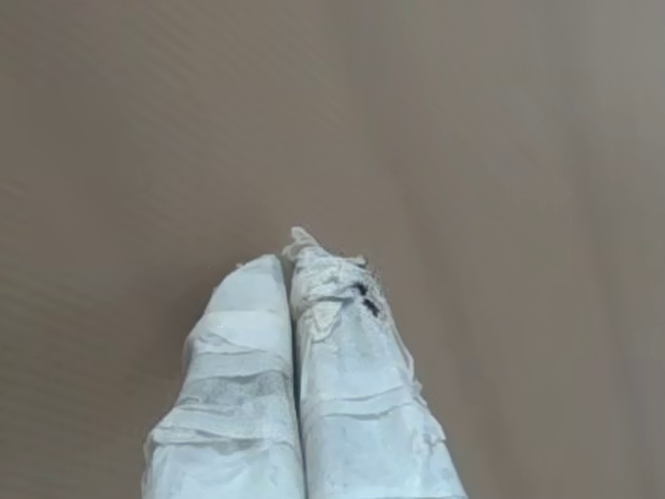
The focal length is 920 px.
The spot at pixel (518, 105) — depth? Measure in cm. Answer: About 20.7 centimeters.
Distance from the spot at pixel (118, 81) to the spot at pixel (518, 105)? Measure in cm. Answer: About 10.0 centimeters.
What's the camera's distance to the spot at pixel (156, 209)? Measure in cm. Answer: About 14.6 centimeters.
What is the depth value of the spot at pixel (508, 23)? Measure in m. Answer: About 0.200 meters.
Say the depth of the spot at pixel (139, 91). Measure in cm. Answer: About 14.1 centimeters.
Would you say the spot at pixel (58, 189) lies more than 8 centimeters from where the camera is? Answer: Yes.
